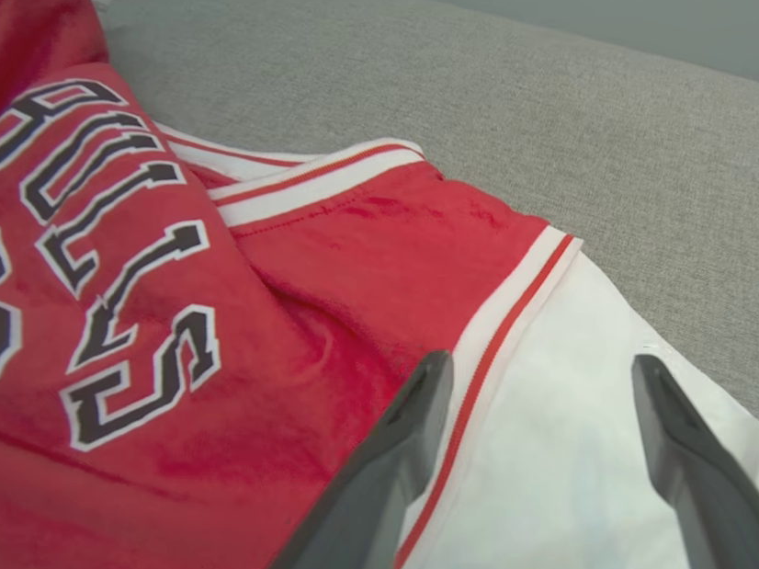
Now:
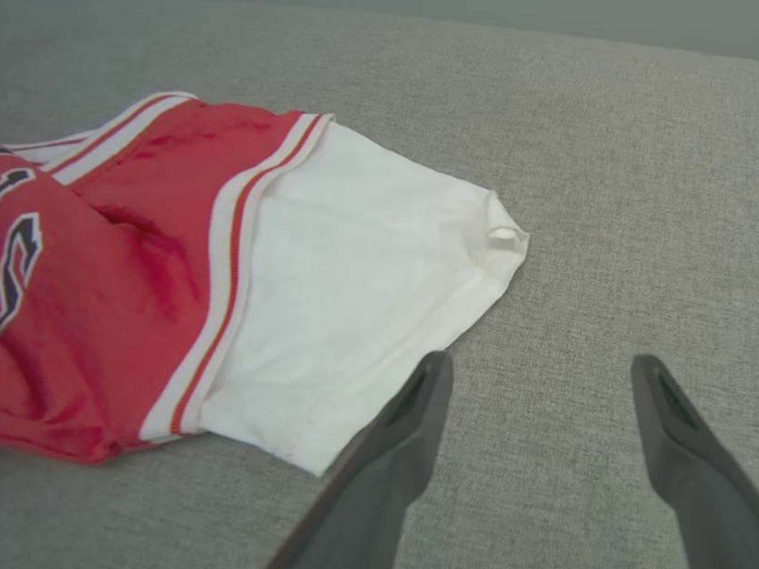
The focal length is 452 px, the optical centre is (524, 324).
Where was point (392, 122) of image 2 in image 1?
[429, 134]
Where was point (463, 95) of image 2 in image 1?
[506, 109]
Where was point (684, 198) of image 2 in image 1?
[729, 255]
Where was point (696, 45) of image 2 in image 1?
[749, 63]
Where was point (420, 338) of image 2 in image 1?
hidden
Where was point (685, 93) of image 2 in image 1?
[740, 132]
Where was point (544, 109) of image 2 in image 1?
[590, 136]
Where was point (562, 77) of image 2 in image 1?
[612, 100]
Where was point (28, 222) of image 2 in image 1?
moved
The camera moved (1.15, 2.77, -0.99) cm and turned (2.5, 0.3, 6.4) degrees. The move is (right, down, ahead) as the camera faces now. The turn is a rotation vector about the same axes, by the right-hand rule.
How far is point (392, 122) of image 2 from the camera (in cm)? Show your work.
In image 1: (429, 134)
Lens distortion: small
With the camera's turn undone = (429, 134) rotated by (-2.5, -0.3, -6.4) degrees = (409, 168)
Shift in y = 168 - 122 = 46 px
Pixels from centre = 168 - 324 = -156 px
Depth = (focal length * move down - pixels from centre * move ahead) / shift = (452 * 2.77 - (-156) * (-0.99)) / 46 = (1252.04 - 154.44) / 46 = 1097.6 / 46 = 23.9 cm
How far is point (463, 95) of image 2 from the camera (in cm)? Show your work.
In image 1: (506, 109)
Lens distortion: small
With the camera's turn undone = (506, 109) rotated by (-2.5, -0.3, -6.4) degrees = (482, 136)
Shift in y = 136 - 95 = 41 px
Pixels from centre = 136 - 324 = -188 px
Depth = (focal length * move down - pixels from centre * move ahead) / shift = (452 * 2.77 - (-188) * (-0.99)) / 41 = (1252.04 - 186.12) / 41 = 1065.92 / 41 = 26.0 cm
